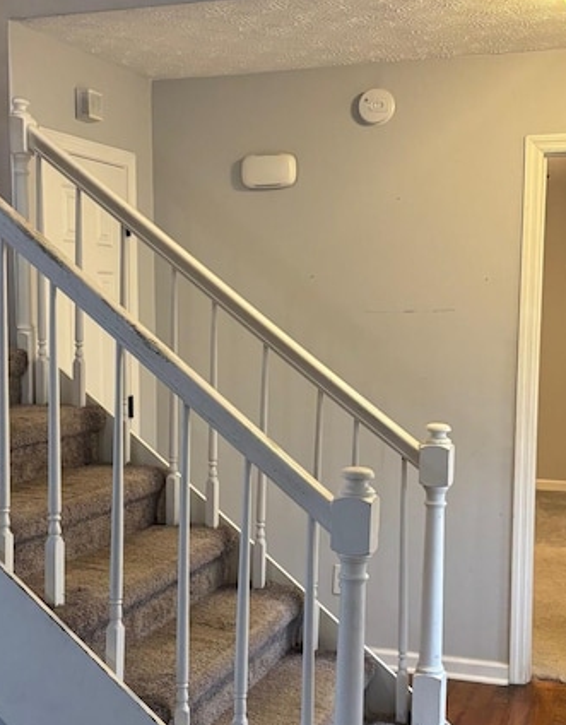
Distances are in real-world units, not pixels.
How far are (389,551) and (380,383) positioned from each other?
0.67 m

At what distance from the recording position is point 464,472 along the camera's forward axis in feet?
12.4

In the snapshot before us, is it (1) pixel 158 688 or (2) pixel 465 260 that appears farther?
(2) pixel 465 260

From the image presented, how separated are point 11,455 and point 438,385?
1701 millimetres

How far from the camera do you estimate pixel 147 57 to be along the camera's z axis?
148 inches

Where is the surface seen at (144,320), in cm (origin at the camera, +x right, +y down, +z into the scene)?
(-57, -17, 413)

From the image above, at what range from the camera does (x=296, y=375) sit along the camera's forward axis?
394 cm

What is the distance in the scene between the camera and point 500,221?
12.1 feet

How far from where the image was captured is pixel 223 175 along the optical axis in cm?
404

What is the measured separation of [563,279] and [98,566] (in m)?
5.55

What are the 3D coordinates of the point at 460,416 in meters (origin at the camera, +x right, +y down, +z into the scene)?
(0.68, 0.21, 3.79)

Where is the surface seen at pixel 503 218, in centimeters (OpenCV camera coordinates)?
(81, -53, 370)

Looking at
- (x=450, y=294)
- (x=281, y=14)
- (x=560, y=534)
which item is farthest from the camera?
(x=560, y=534)

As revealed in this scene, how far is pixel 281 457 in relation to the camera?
6.65 ft

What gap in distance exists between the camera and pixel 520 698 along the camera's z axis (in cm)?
363

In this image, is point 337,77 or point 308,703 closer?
point 308,703

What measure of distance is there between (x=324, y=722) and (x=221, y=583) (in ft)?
1.96

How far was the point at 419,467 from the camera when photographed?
2907 mm

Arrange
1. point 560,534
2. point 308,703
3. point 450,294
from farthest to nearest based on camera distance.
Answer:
point 560,534 > point 450,294 > point 308,703

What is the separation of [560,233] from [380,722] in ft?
16.8

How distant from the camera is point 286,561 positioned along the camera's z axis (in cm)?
409

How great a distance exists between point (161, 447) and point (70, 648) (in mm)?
2152

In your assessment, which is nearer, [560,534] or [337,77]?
[337,77]
